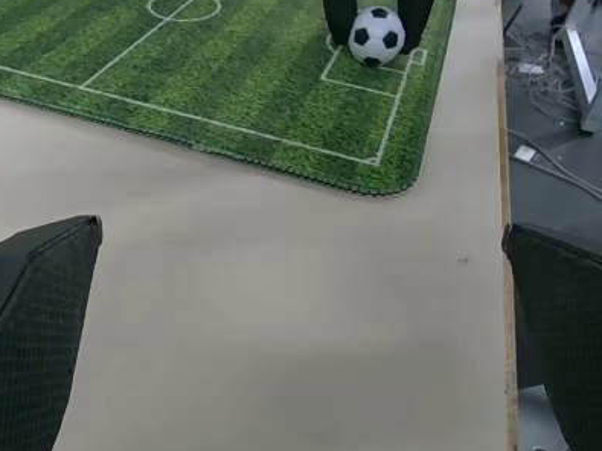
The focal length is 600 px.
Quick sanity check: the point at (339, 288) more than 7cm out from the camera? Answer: Yep
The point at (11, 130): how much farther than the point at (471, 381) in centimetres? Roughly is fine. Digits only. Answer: 5
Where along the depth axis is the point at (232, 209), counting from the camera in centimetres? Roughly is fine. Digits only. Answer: 17
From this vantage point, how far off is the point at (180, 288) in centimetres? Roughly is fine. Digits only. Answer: 14
